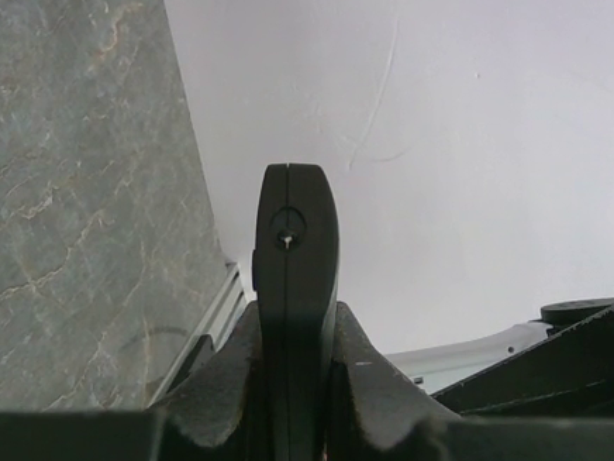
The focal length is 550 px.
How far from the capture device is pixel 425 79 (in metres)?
0.71

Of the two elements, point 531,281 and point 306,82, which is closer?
point 306,82

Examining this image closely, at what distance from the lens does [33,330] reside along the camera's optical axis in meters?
0.31

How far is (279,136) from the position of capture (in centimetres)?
73.4

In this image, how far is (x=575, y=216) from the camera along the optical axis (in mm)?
754

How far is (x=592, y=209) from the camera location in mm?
750

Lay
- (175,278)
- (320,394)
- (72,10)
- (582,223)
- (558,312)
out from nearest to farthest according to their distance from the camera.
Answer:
1. (320,394)
2. (72,10)
3. (558,312)
4. (175,278)
5. (582,223)

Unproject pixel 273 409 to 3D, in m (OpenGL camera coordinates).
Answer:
(-0.006, -0.033, -0.102)

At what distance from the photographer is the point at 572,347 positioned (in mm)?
173

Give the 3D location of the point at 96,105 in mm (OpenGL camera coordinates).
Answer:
(-168, 100, -443)

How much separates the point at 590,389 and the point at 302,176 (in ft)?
0.41

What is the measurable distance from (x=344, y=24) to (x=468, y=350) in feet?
1.42

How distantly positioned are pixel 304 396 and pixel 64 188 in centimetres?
32.5

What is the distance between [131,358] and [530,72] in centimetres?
58.7

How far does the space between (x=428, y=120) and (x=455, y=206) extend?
0.405ft

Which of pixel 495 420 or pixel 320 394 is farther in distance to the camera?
pixel 320 394

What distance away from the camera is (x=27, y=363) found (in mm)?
304

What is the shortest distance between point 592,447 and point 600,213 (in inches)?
32.15

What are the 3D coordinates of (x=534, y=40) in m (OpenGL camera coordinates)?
(0.285, 0.238, -0.693)

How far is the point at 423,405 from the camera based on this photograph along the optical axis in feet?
0.27

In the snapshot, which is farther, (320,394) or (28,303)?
(28,303)

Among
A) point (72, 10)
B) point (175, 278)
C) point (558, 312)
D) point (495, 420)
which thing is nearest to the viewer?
point (495, 420)

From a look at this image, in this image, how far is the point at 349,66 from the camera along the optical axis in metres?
0.71
